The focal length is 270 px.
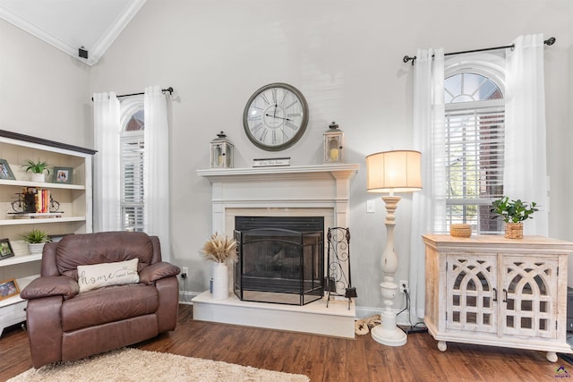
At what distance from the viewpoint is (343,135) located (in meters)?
2.73

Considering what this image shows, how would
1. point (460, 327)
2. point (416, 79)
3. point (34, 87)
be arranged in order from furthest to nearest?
point (34, 87) → point (416, 79) → point (460, 327)

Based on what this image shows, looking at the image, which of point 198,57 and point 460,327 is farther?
point 198,57

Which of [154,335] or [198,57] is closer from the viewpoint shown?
[154,335]

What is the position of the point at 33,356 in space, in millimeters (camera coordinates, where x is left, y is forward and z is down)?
(1774, 1870, 1162)

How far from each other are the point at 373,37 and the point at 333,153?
128cm

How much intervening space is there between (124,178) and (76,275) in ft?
4.77

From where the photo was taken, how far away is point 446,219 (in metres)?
2.54

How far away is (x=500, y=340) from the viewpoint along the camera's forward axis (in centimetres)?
206

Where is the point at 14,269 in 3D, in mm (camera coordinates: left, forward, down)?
(2868, 2814, 832)

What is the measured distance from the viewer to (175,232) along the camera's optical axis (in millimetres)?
3268

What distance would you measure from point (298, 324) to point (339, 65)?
2629 millimetres

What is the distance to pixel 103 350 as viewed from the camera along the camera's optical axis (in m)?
2.05

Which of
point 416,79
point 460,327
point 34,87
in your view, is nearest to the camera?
point 460,327

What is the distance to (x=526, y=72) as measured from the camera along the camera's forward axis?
2346 mm

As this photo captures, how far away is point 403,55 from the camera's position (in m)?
2.68

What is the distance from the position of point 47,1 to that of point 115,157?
70.5 inches

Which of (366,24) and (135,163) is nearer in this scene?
(366,24)

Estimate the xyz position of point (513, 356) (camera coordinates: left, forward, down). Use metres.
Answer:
(-1.79, 2.11, 1.31)

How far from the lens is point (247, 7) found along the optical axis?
121 inches

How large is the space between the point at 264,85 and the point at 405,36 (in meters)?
1.52

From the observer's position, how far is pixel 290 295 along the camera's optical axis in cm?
272

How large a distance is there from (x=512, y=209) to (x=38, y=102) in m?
4.94
